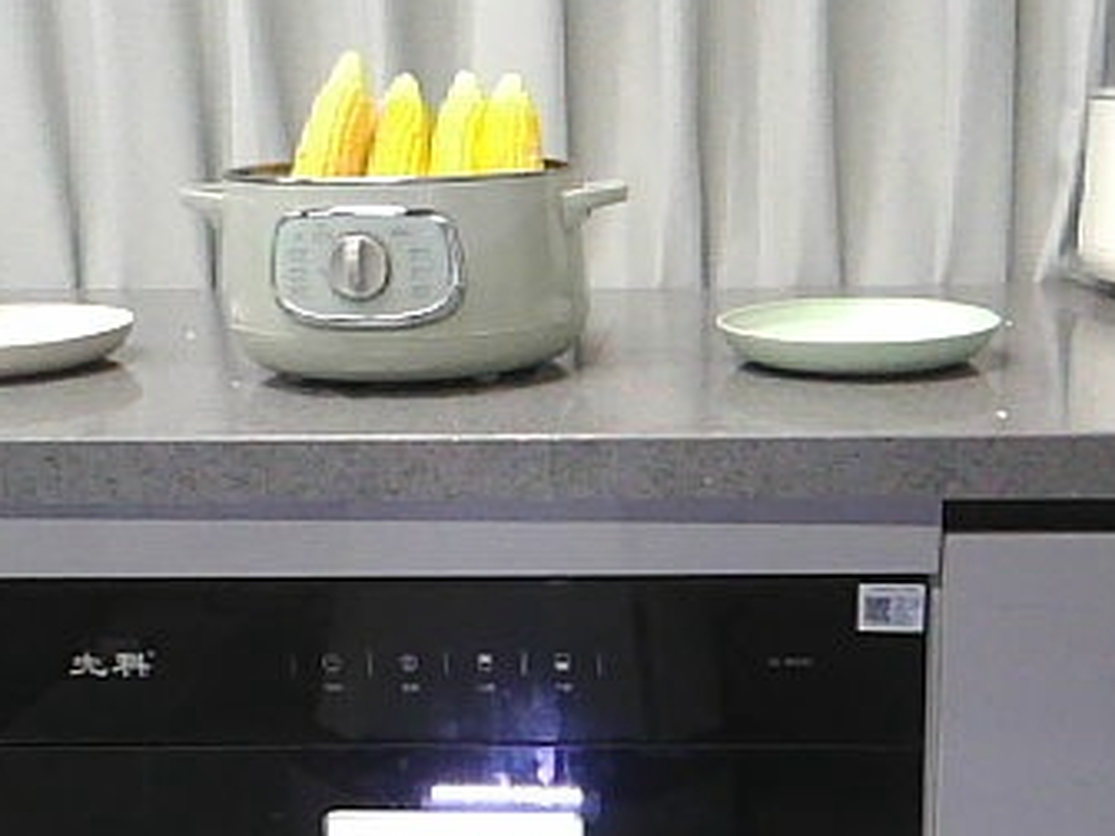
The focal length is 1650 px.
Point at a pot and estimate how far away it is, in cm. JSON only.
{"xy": [366, 280], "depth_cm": 102.0}
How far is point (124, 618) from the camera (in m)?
1.011
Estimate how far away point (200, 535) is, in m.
0.990
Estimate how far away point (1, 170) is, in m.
1.558
